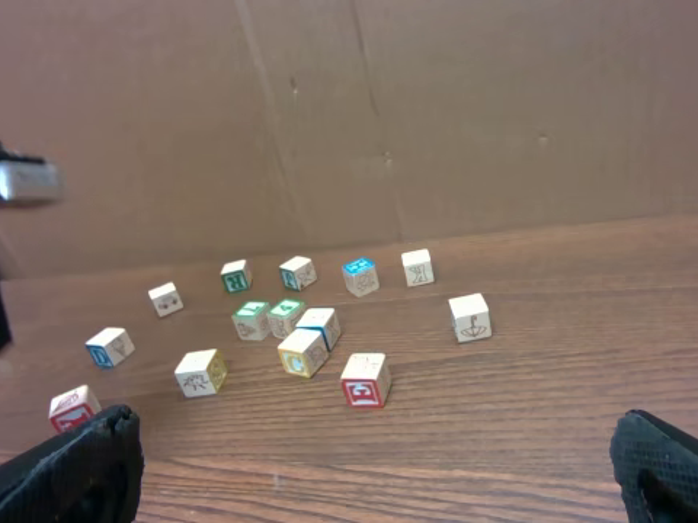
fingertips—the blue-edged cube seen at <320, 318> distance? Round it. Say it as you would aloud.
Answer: Thirty-six centimetres.
